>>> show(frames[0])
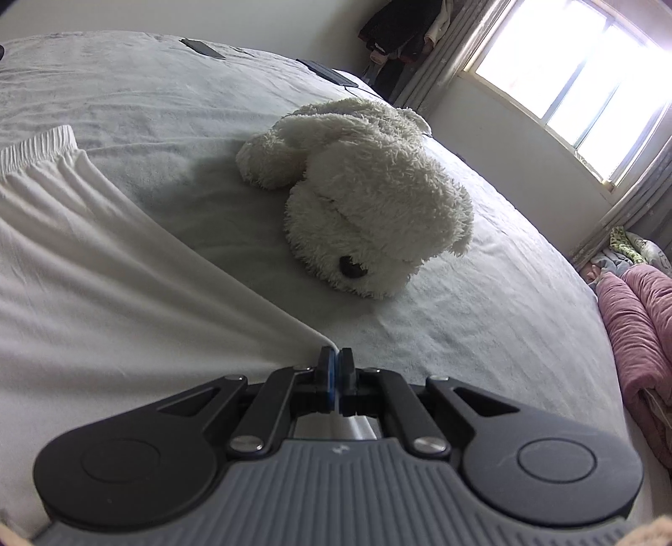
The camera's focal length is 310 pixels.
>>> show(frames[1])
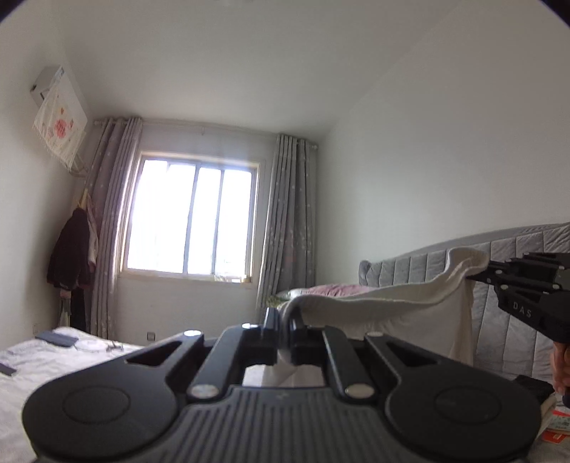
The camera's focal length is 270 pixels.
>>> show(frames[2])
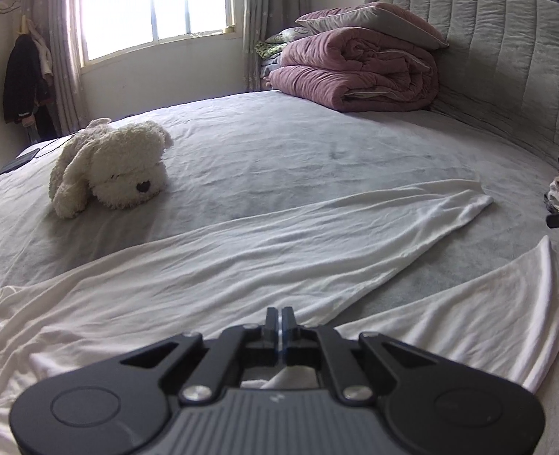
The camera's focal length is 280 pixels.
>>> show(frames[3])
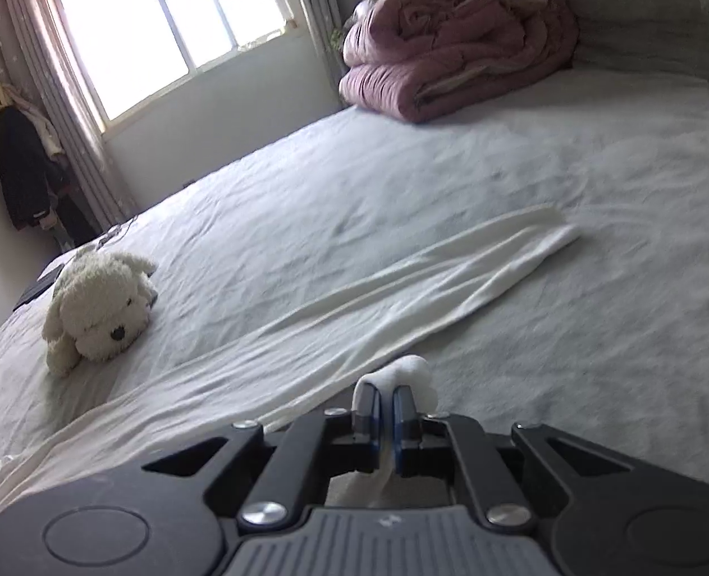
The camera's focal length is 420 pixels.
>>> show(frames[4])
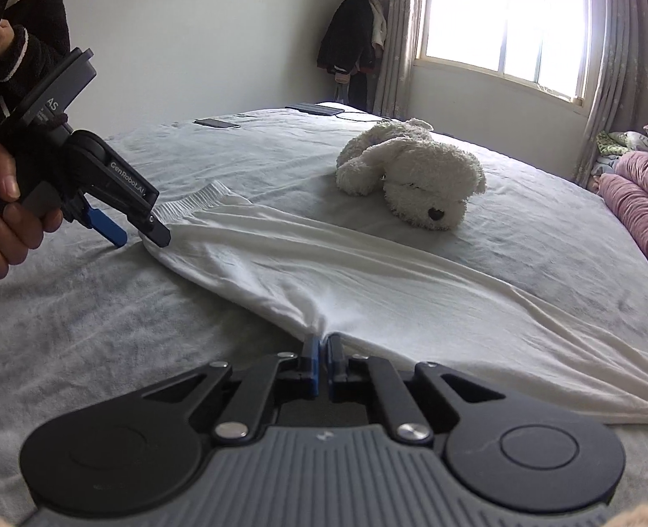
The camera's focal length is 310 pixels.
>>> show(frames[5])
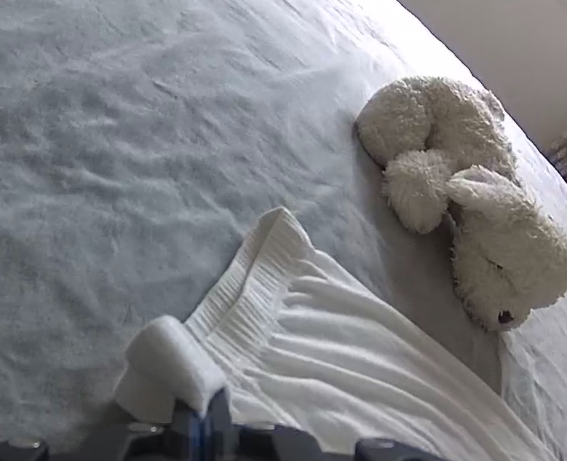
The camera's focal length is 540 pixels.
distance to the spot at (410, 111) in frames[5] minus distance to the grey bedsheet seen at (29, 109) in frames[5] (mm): 257
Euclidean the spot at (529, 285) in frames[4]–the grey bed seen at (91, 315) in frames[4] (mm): 432
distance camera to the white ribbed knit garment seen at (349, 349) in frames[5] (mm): 310
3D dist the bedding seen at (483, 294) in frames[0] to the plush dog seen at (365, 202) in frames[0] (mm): 233
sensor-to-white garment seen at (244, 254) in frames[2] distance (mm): 245
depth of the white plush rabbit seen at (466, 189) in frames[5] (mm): 446
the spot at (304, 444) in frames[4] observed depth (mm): 52
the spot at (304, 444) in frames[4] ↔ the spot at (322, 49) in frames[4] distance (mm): 2591
